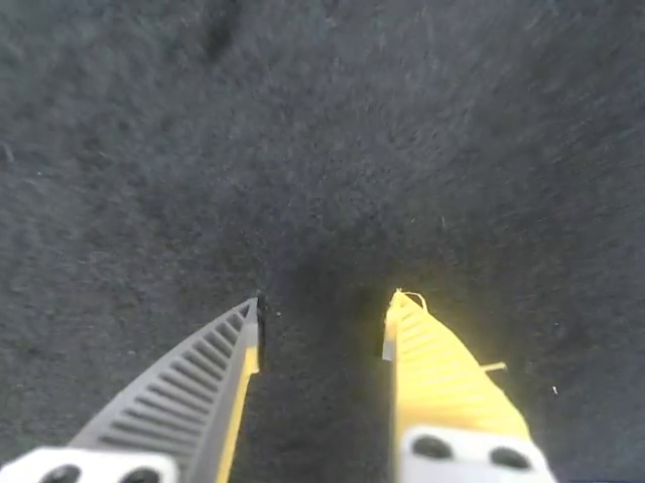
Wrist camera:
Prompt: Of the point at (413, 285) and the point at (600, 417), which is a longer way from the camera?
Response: point at (600, 417)

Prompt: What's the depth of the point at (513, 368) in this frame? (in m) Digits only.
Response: 0.154

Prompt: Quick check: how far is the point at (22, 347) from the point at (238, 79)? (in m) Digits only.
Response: 0.115

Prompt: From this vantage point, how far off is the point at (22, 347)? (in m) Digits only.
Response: 0.151

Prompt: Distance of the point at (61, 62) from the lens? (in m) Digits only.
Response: 0.109

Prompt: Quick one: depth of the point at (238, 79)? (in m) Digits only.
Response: 0.111

